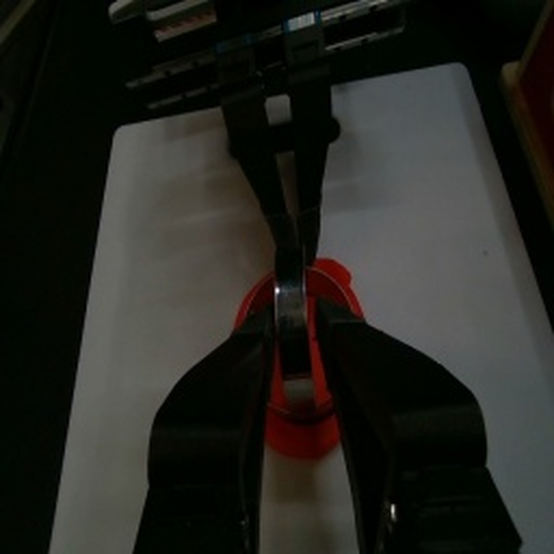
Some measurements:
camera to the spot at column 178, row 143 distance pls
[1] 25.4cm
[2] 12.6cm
[1] 25.4cm
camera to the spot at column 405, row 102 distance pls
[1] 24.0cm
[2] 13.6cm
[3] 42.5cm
[1] 24.0cm
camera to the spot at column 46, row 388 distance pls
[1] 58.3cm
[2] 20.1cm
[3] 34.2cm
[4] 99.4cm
[2] 20.1cm
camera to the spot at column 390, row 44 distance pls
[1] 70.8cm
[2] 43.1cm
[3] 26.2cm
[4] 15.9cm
[3] 26.2cm
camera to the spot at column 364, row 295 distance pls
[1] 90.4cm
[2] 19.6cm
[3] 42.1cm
[2] 19.6cm
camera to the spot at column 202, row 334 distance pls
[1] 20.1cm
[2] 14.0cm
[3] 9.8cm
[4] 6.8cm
[1] 20.1cm
